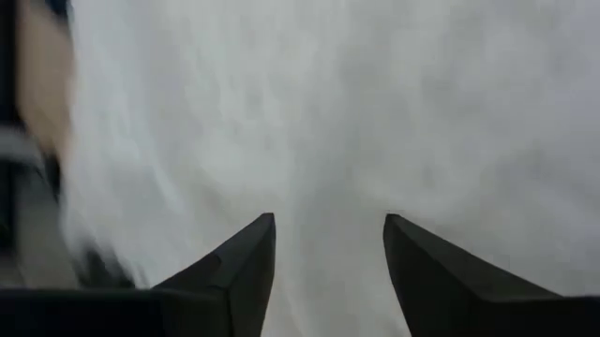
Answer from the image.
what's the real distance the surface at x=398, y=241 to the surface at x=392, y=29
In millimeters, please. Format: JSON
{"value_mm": 97}
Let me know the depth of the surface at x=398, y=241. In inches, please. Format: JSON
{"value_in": 3.5}
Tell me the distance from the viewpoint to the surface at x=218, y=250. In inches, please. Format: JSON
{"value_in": 2.9}
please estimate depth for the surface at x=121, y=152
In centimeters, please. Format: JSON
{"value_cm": 29.9}
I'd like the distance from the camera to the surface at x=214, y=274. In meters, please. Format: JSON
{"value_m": 0.061}
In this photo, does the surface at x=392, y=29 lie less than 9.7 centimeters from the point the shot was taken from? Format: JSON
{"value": false}
